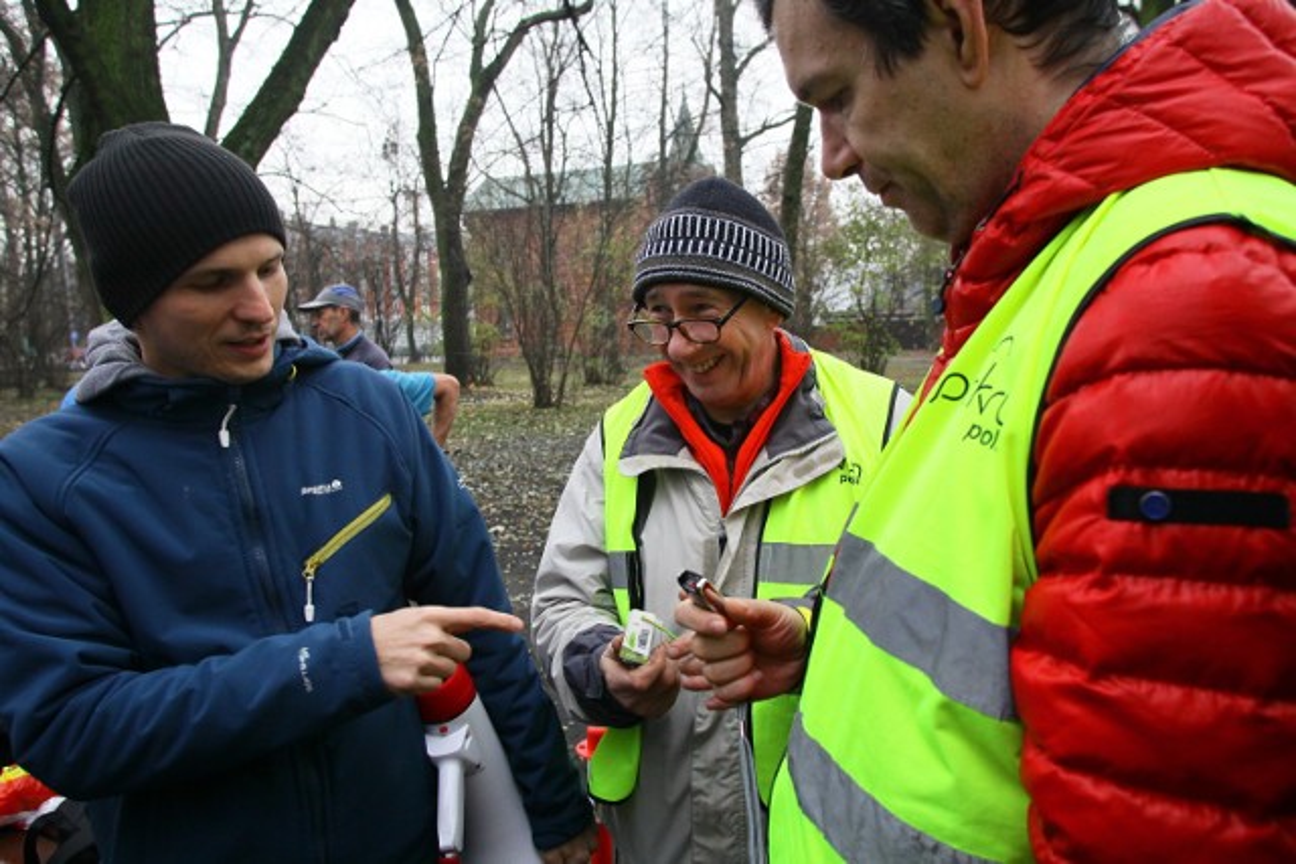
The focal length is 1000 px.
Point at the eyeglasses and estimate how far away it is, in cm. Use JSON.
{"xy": [683, 326], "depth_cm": 125.7}
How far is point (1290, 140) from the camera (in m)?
0.594
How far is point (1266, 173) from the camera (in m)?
0.597
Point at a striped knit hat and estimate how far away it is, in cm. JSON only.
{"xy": [163, 209], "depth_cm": 99.9}
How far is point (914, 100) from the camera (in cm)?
71.1
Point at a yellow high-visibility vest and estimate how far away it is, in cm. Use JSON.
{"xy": [780, 549], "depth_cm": 113.4}
